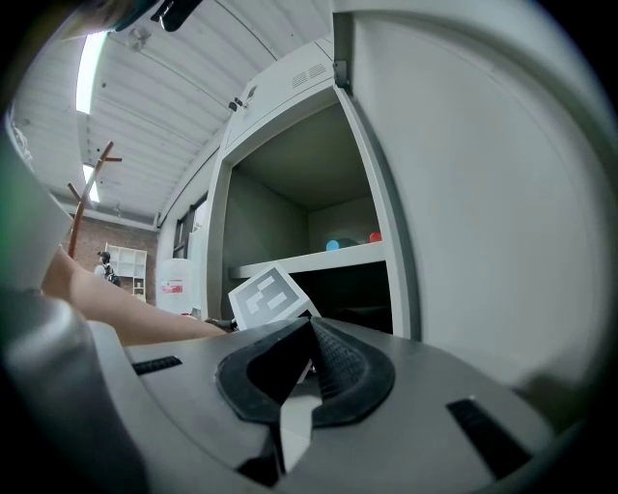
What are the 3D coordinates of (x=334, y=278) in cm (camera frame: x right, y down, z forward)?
(8.8, 12.1, 52.6)

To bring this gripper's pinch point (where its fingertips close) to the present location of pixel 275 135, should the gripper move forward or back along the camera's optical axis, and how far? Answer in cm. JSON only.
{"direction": "forward", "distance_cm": 10.3}

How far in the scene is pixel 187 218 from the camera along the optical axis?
2.33 m

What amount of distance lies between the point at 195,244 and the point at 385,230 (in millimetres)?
2745

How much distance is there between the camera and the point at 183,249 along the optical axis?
7.031 feet

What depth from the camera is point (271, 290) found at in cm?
12.7

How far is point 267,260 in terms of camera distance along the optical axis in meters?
0.37

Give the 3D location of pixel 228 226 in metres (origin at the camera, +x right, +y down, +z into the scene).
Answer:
(-0.170, -0.040, 0.277)

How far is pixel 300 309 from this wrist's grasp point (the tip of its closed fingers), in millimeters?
5

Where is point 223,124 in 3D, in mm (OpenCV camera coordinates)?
(-1065, -1478, 1317)

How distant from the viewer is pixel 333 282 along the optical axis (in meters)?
0.53

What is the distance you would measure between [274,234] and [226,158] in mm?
228

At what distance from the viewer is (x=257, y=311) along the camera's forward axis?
0.11 m

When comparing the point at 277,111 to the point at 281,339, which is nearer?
the point at 281,339

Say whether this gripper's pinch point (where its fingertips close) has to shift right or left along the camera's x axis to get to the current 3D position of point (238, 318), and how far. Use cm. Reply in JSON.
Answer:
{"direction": "left", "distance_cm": 5.6}

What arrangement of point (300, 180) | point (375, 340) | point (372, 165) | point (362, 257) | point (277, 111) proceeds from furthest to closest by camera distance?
point (300, 180) > point (277, 111) > point (362, 257) > point (372, 165) > point (375, 340)

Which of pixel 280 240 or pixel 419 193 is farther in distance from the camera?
pixel 280 240

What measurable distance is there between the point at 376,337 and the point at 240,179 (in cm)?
38.2

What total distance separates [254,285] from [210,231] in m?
0.15

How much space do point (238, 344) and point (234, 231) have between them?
0.27 metres

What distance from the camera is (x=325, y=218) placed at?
57.4 cm

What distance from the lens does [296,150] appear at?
10.65 inches

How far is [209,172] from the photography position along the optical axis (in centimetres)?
172.4

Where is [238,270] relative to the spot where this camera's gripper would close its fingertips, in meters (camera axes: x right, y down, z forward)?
(-0.121, -0.008, 0.137)

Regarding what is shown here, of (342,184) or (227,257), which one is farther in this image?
(342,184)

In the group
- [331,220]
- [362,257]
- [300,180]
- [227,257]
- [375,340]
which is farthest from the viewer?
[331,220]

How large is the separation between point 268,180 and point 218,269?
0.868 feet
